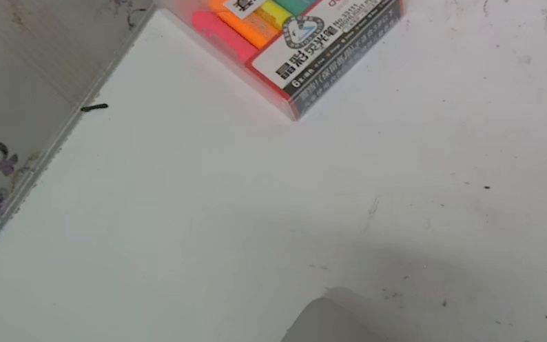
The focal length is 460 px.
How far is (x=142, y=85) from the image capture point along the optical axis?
1.094ft

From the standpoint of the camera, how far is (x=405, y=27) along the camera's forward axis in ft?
0.932

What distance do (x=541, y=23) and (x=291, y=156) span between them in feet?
0.560

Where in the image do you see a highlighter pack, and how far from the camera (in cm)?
(291, 15), 29.7 cm

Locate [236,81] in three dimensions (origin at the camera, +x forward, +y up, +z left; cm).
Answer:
(30.7, 5.3, 1.9)

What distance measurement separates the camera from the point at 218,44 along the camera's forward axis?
1.006 feet

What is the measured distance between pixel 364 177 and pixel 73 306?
0.518 feet

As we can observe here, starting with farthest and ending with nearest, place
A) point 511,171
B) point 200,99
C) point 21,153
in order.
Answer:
point 21,153 → point 200,99 → point 511,171

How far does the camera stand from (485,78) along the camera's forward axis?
24.6cm

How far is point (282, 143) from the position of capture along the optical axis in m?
0.272

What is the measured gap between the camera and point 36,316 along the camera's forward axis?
0.896ft

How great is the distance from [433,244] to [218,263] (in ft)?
0.359

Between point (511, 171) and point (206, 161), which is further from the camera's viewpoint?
point (206, 161)

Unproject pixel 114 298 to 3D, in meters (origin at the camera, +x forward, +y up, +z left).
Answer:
(0.263, -0.060, 0.075)

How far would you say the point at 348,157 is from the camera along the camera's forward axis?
9.95 inches

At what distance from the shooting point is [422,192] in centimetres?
22.7

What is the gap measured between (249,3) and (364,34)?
0.083m

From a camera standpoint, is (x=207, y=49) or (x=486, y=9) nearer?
(x=486, y=9)
